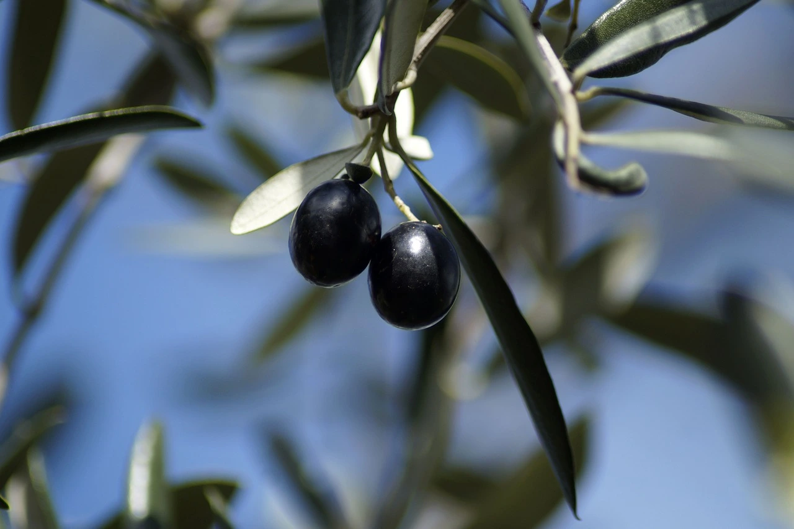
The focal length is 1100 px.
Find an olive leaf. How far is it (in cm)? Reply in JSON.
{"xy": [511, 337], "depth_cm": 16.3}
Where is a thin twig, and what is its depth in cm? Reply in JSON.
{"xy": [392, 190], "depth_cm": 18.7}
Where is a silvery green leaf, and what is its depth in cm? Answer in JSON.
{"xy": [288, 190], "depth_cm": 19.0}
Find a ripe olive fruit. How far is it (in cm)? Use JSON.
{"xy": [414, 275], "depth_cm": 18.3}
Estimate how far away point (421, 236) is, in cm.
18.5
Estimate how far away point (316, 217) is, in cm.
18.1
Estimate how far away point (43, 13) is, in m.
0.250
